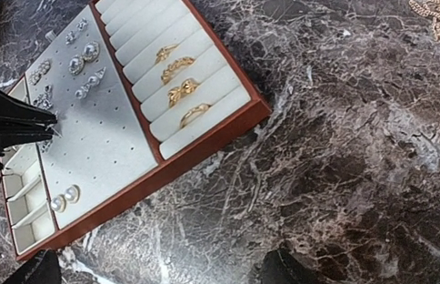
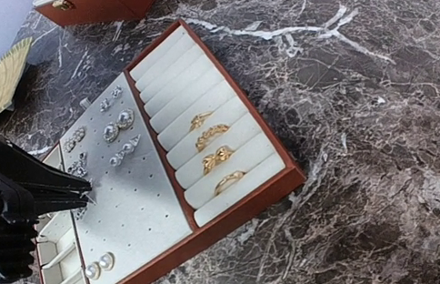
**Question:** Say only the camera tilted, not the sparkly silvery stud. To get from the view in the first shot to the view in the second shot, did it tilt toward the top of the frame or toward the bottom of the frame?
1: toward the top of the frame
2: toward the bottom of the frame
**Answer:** 1

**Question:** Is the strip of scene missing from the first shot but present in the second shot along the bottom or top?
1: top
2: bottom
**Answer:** 1

